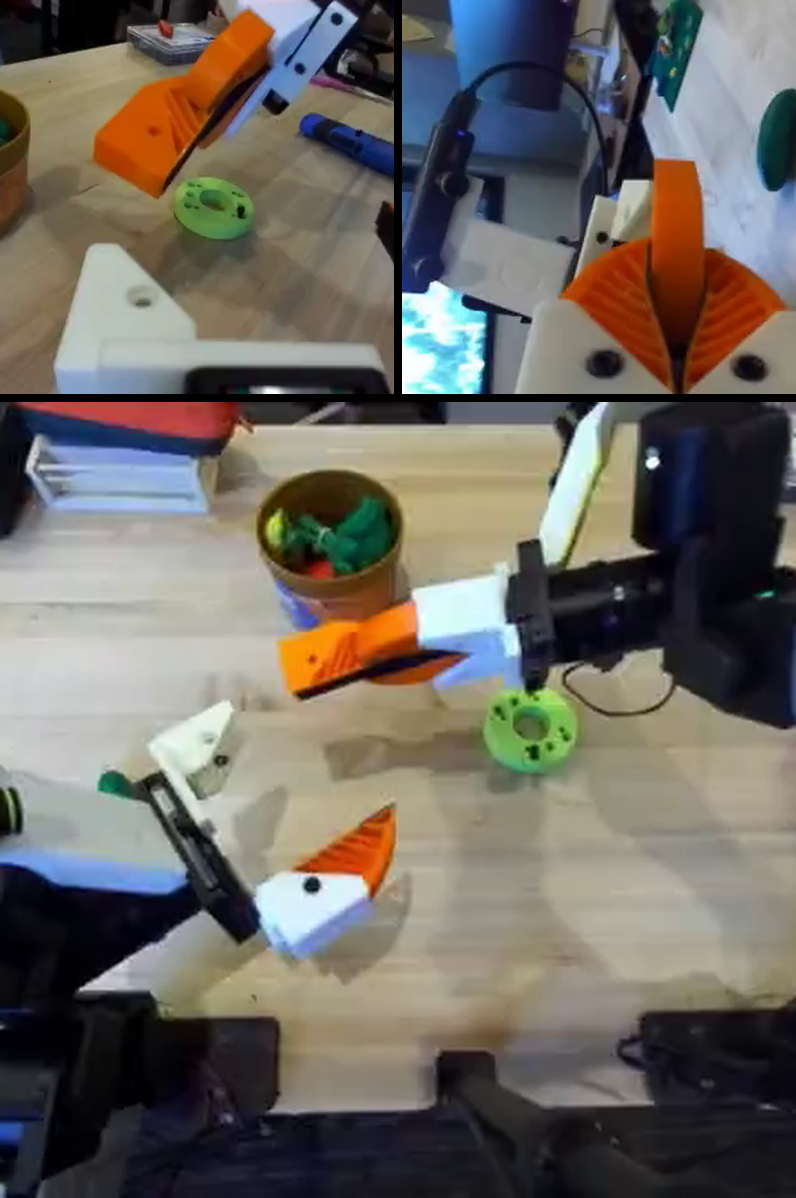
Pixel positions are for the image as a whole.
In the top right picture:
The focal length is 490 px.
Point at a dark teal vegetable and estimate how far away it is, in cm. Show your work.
Position in the image: (780, 134)
Edge pixels: (773, 191), (787, 89)
Apparent size = √((787 − 773)² + (191 − 89)²) = 103 px
Physical size ≈ 9.3 cm
Distance = focal length × physical size / apparent size = 490 × 9.3 / 103 = 44.2 cm
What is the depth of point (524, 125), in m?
2.886
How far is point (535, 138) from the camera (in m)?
2.990
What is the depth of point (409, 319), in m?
2.651
